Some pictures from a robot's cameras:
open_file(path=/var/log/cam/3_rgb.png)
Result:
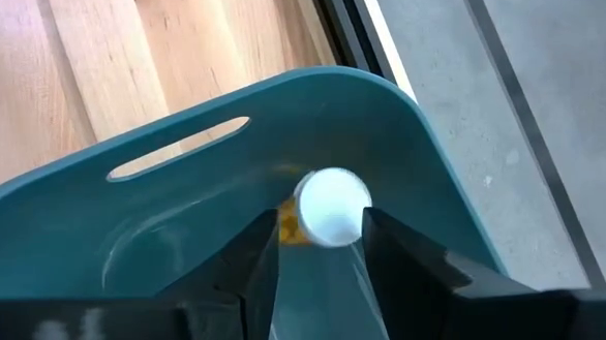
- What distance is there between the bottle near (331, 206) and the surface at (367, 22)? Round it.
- Somewhere around 12 cm.
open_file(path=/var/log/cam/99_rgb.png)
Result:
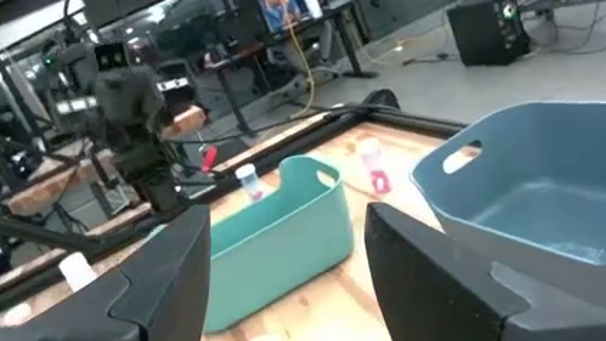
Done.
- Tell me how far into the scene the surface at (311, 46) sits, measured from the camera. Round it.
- Its depth is about 436 cm.
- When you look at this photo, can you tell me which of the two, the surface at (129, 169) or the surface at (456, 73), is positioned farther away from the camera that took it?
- I'd go with the surface at (456, 73).
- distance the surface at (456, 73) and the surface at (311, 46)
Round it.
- Around 143 cm, point to point.
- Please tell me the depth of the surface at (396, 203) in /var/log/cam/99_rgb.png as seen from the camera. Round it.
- Close to 51 cm.
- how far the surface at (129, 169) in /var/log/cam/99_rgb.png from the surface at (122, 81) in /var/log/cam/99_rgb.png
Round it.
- Close to 20 cm.
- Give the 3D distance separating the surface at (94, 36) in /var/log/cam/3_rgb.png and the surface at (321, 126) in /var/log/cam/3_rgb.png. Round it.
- About 12 cm.
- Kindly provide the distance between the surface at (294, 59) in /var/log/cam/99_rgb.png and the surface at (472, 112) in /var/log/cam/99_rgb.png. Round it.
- 199 cm
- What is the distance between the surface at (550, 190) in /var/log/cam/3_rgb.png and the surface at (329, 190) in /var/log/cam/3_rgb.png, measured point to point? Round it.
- Best guess: 136 cm.
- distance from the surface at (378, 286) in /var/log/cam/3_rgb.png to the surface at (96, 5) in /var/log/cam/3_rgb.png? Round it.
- Looks like 18 cm.
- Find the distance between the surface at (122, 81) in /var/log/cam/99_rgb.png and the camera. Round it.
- Close to 52 cm.
